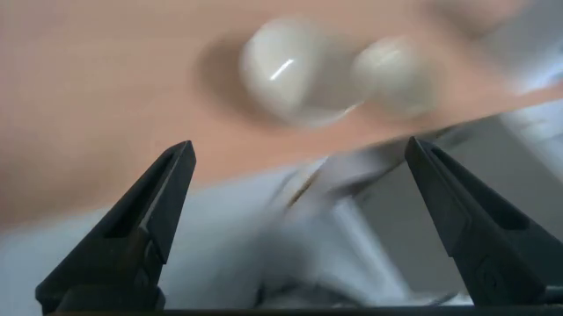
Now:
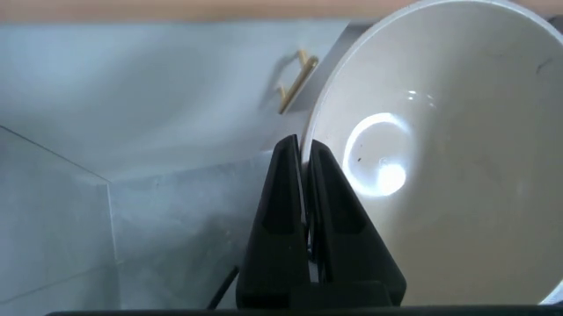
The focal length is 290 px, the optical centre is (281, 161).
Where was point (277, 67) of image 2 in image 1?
[284, 180]
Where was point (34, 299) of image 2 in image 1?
out of view
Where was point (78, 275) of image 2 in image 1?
out of view
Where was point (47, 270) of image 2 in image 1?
out of view
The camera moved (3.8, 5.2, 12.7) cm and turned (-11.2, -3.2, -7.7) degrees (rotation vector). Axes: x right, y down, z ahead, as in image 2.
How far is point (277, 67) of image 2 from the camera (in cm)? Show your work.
Same point in image 1: (284, 180)
Lens distortion: small
Corrected for the turn = (284, 180) rotated by (11.2, 3.2, 7.7) degrees = (302, 125)
Disparity in y = 125 - 67 = 58 px
Pixels from centre = 125 - 161 = -36 px
Depth = (focal length * move down - pixels from centre * move ahead) / disparity = (290 * 5.2 - (-36) * 12.7) / 58 = (1508 - (-457.2)) / 58 = 1965.2 / 58 = 33.9 cm
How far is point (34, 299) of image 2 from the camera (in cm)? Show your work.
Same point in image 1: out of view, so can't triangulate
Depth ~ 46.3 cm
